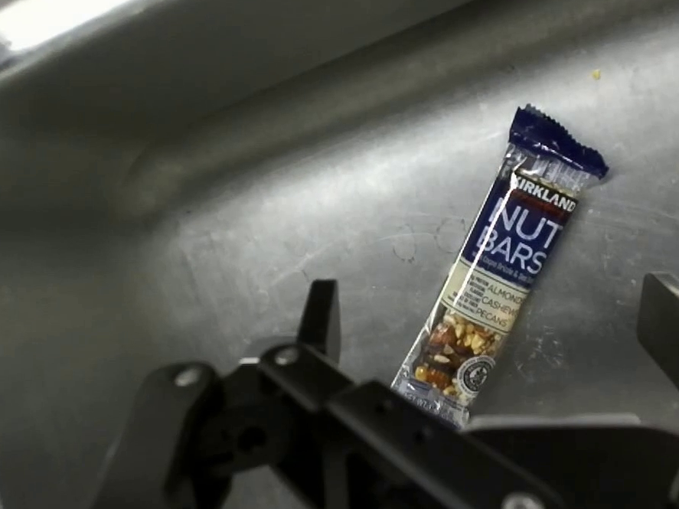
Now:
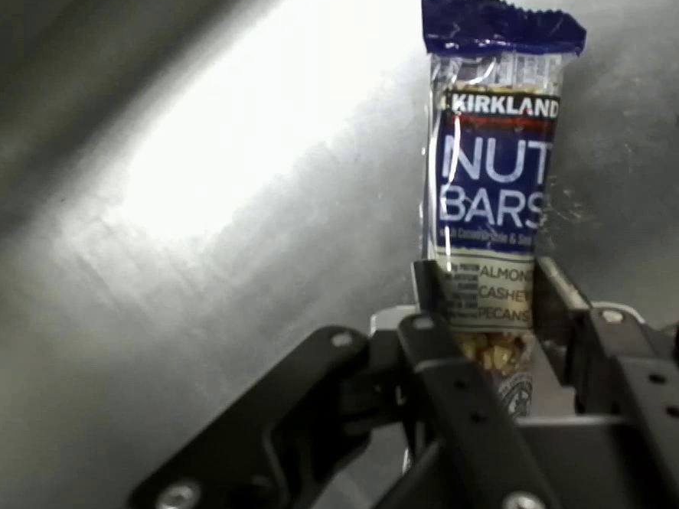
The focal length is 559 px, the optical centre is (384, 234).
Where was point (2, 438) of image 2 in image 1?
[101, 377]
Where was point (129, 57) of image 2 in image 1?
[275, 133]
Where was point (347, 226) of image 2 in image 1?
[386, 305]
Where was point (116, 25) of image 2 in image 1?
[275, 112]
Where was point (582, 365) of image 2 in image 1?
on the gripper
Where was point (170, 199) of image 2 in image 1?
[264, 239]
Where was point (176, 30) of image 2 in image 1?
[314, 126]
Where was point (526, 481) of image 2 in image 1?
on the gripper
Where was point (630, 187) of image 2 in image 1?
[603, 354]
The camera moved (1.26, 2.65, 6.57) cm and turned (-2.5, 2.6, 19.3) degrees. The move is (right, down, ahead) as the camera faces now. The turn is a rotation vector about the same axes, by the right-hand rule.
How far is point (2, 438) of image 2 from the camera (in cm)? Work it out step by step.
Match in image 1: (101, 377)
Lens distortion: small
Without the rotation = (101, 377) rotated by (2.5, -2.6, -19.3) degrees = (133, 445)
Shift in x = 133 − 2 = 131 px
Pixels from centre = 133 − 384 = -251 px
Depth = (focal length × move right − pixels from centre × move ahead) / shift = (559 × 1.26 − (-251) × 6.57) / 131 = (704.34 − (-1649.07)) / 131 = 2353.41 / 131 = 18.0 cm
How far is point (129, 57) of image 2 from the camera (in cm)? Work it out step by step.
Match in image 1: (275, 133)
Lens distortion: small
Without the rotation = (275, 133) rotated by (2.5, -2.6, -19.3) degrees = (216, 154)
Shift in y = 154 − 57 = 97 px
Pixels from centre = 154 − 234 = -80 px
Depth = (focal length × move down − pixels from centre × move ahead) / shift = (559 × 2.65 − (-80) × 6.57) / 97 = (1481.35 − (-525.6)) / 97 = 2006.95 / 97 = 20.7 cm
